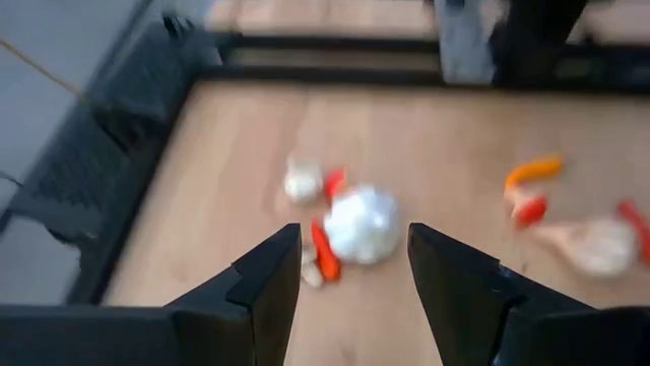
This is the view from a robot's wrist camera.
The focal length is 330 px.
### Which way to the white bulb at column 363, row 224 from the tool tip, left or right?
right

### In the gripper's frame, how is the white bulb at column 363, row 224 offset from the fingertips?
right 16 millimeters / down 56 millimeters / forward 127 millimeters

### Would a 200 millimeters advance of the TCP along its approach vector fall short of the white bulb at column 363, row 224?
no

